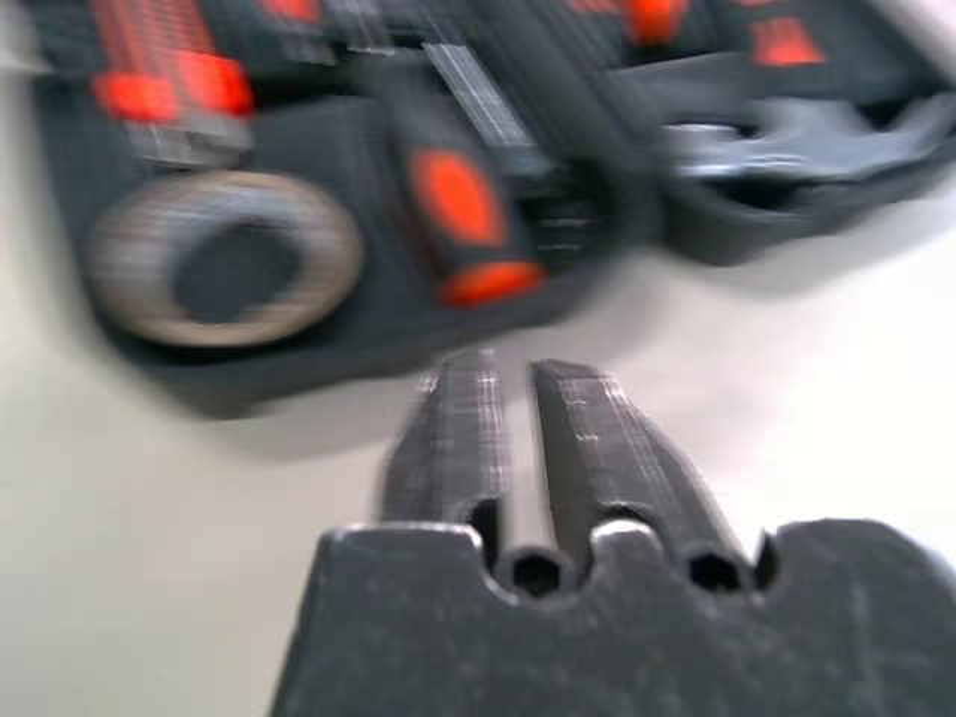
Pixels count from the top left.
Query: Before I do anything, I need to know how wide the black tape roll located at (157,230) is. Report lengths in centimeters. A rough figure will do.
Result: 6
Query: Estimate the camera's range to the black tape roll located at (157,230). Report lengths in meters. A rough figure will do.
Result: 0.14
